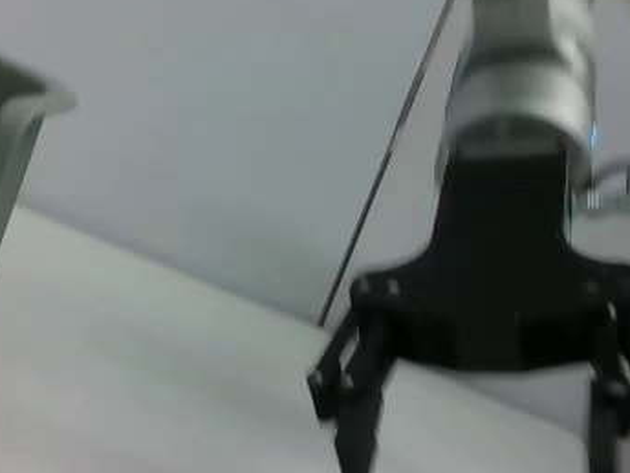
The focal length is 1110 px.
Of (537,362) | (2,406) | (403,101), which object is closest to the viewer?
(537,362)

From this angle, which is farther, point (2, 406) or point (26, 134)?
point (2, 406)

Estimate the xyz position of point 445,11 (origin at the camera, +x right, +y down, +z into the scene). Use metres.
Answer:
(0.097, -0.167, 0.845)

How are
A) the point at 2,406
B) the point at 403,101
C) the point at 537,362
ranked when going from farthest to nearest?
the point at 403,101
the point at 2,406
the point at 537,362

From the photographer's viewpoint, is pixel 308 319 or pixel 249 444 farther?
pixel 308 319

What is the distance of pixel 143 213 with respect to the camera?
905 mm

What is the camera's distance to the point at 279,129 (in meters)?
0.879

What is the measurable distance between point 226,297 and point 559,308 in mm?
506

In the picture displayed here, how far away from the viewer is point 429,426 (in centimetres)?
76.0

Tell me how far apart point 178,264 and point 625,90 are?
0.367m

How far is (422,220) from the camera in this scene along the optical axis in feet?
2.869

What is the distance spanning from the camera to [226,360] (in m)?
0.737

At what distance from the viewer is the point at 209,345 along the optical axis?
754mm

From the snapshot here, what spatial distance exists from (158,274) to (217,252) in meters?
0.058

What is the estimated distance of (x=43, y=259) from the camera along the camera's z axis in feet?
2.625

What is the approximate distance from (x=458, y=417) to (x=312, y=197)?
20.7cm

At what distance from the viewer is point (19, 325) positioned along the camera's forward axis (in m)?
0.665

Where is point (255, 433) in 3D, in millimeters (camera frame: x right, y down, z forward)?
(-34, 113, 639)

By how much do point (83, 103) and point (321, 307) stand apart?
0.834 ft

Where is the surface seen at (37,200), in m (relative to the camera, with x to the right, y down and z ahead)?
(-0.231, -0.030, 0.914)

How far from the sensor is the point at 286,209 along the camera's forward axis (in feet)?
2.916

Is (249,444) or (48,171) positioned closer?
(249,444)

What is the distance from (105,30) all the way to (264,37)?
13.0cm
